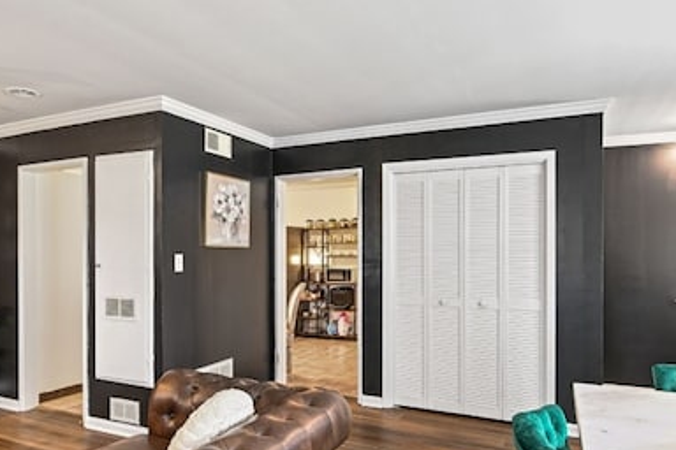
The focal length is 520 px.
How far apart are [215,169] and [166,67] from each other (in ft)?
4.09

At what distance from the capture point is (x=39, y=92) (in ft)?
11.7

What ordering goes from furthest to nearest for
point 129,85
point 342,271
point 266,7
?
point 342,271, point 129,85, point 266,7

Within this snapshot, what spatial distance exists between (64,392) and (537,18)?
508cm

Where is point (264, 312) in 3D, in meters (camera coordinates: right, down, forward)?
(-0.71, 0.85, 4.93)

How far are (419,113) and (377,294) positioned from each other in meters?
1.58

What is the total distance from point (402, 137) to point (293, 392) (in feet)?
9.52

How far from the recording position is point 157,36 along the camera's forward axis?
273 cm

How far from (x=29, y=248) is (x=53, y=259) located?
0.33 meters

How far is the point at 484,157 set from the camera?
426cm

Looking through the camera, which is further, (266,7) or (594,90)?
(594,90)

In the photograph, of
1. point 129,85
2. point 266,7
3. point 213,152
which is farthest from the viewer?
point 213,152

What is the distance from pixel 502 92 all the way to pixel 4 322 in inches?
178

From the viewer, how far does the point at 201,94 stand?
371 cm

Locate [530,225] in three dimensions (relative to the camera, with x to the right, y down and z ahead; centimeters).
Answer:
(150, 2, 408)

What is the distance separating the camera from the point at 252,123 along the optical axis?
4533 millimetres

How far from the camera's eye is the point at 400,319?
4.49m

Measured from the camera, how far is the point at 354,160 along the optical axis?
15.6 ft

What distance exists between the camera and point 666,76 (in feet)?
11.1

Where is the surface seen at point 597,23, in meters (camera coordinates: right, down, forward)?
(1.26, -0.97, 2.63)

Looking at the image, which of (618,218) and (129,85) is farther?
(618,218)

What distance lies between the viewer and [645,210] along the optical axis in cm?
492

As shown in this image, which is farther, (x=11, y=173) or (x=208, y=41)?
(x=11, y=173)
